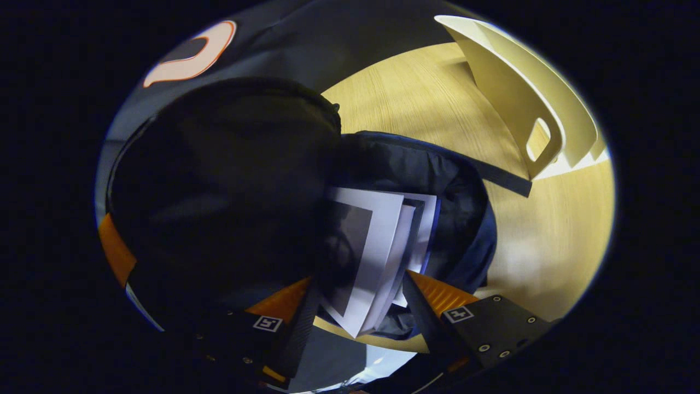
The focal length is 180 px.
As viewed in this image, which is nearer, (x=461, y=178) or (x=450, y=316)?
(x=450, y=316)

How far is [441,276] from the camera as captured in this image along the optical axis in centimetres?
18.3

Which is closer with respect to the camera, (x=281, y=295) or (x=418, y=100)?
(x=281, y=295)

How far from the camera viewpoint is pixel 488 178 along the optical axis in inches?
7.10

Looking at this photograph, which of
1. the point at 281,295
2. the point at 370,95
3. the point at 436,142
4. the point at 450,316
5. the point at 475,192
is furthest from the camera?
the point at 370,95

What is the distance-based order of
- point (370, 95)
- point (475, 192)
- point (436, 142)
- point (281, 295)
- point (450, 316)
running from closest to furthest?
point (450, 316) → point (281, 295) → point (475, 192) → point (436, 142) → point (370, 95)

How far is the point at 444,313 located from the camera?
0.061 metres

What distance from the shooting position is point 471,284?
0.151 metres

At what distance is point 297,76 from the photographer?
0.356 metres

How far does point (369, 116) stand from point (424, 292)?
1.182 feet

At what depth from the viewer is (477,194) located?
17.2 centimetres

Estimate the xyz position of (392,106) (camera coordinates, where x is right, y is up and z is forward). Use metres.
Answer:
(0.081, 0.213, 0.295)

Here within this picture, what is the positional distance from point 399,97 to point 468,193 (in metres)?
0.255

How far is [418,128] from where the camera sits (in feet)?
0.832

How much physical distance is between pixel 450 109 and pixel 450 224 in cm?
20.9

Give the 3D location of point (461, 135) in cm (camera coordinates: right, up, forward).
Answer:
(16.3, 11.0, 20.5)

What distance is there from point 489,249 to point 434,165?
0.457 ft

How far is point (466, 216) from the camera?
7.09 inches

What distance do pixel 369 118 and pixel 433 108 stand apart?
138mm

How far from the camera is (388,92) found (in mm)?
307

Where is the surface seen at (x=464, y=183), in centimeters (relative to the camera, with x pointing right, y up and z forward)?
(13.9, 2.6, 18.4)

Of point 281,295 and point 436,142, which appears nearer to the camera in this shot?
point 281,295

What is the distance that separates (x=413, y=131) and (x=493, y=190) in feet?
0.543
